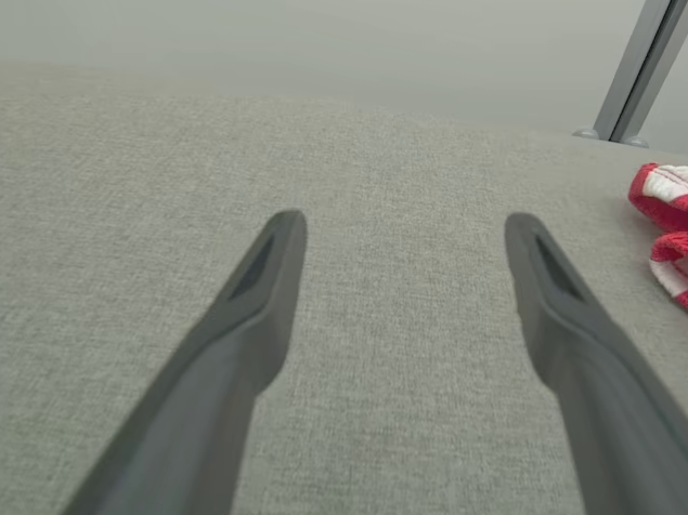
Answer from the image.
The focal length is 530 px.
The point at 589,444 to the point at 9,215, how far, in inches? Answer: 10 inches
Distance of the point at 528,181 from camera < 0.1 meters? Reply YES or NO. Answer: NO
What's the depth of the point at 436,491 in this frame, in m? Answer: 0.17 meters
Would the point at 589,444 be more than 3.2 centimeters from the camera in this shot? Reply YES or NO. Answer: YES
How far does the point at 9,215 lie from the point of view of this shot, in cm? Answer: 25 centimeters
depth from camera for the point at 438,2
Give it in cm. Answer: 58 centimeters
